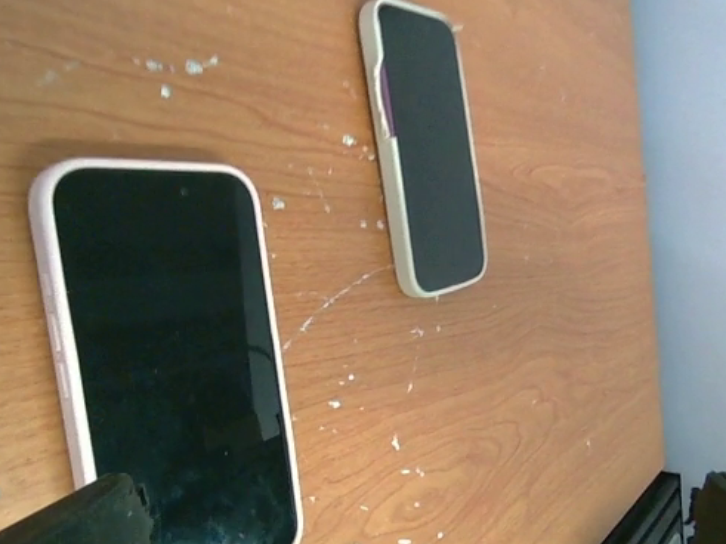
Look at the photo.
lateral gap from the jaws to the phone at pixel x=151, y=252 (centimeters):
left by 8.6
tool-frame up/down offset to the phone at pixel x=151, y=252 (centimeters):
up by 0.7
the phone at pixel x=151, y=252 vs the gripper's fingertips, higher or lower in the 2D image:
higher
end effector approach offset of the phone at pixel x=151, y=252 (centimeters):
10.1
